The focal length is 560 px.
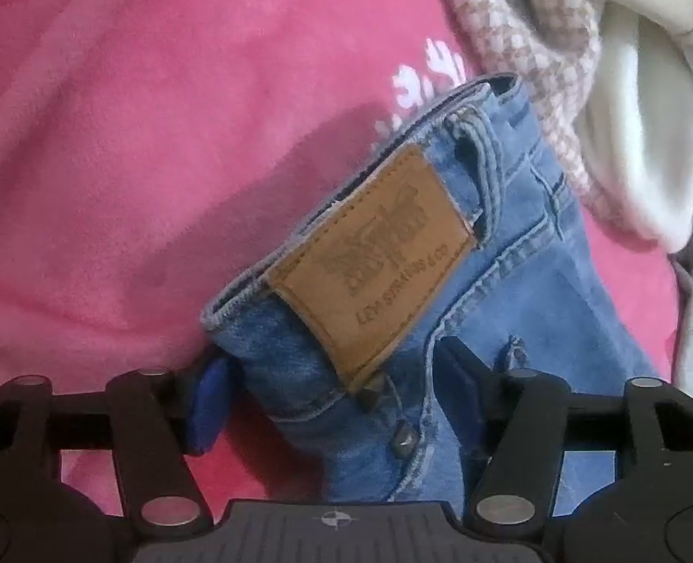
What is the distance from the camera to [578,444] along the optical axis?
0.093 metres

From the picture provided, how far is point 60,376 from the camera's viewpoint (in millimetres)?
147

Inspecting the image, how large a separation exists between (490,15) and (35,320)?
0.254 m

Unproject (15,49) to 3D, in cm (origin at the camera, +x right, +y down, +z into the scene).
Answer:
(-10.4, -6.9, 14.4)

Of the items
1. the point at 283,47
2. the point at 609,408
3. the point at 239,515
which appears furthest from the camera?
the point at 283,47

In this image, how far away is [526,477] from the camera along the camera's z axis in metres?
0.071

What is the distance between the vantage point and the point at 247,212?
188mm

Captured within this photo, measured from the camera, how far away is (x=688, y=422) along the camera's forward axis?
3.13 inches

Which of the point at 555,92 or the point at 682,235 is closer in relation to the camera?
the point at 555,92

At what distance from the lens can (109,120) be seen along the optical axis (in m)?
0.160

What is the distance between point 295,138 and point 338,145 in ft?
0.066

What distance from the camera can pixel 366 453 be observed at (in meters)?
0.147

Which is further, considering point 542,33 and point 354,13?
point 542,33

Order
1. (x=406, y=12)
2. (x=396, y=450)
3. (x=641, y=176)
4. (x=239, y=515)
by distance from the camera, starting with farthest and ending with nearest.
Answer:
1. (x=641, y=176)
2. (x=406, y=12)
3. (x=396, y=450)
4. (x=239, y=515)

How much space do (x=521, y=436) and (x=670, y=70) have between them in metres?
0.303

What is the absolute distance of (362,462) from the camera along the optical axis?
147mm

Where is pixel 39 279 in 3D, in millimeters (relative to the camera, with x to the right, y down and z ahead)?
(-89, 2, 149)

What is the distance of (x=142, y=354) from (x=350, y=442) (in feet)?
0.217

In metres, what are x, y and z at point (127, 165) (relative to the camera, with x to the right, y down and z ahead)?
(-0.068, -0.035, 0.164)

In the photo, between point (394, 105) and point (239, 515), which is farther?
point (394, 105)

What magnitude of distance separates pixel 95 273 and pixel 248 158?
0.217 feet

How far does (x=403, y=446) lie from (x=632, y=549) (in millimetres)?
97

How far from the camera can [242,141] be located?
189mm
